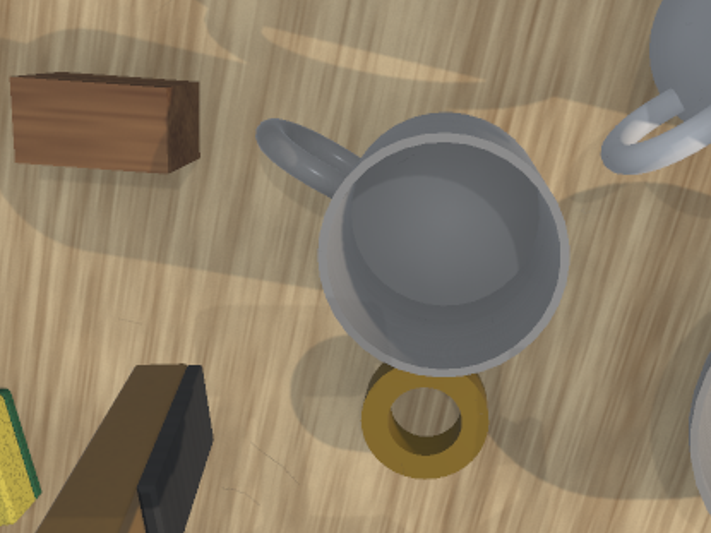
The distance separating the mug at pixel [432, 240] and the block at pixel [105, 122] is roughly 13.6 cm.
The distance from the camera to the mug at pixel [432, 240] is 36.7 cm.
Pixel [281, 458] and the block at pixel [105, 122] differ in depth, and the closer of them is the block at pixel [105, 122].
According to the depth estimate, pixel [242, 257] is 38.2 cm from the camera.
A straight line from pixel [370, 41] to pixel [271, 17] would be 4.1 cm long.
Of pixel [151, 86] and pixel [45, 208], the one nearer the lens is pixel [151, 86].
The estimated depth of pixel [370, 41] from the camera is 35.3 cm.
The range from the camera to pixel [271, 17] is 35.5 cm.
